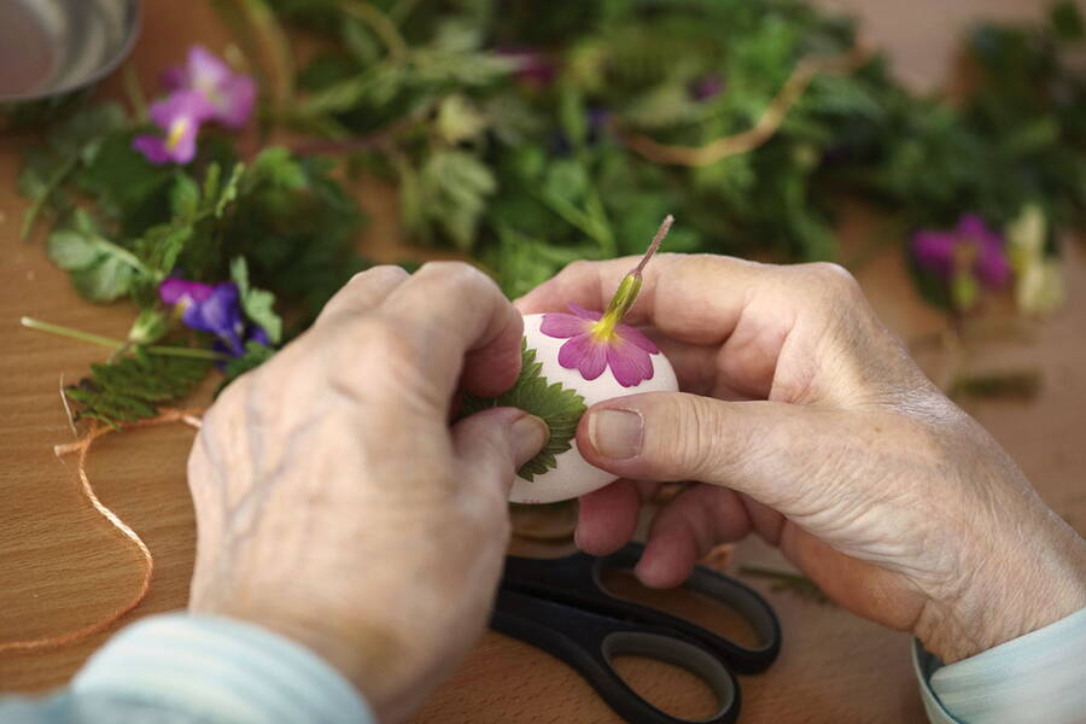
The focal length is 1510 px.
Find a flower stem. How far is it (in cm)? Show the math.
Location: (118, 343)
Edges: (19, 321), (229, 357)
Span in the image = sqrt((229 - 19)^2 + (357 - 321)^2) = 213 px
True span ≈ 5.8 cm
Depth = focal length * true span / span in the image = 1510 * 5.8 / 213 = 41.1 cm
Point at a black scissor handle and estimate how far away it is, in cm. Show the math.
Location: (599, 599)
Edges: (507, 560), (780, 635)
Span in the image = sqrt((780 - 507)^2 + (635 - 560)^2) = 283 px
True span ≈ 7.3 cm
Depth = focal length * true span / span in the image = 1510 * 7.3 / 283 = 39.0 cm
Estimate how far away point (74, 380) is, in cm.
39.8
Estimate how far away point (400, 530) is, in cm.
29.5
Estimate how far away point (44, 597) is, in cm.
35.3
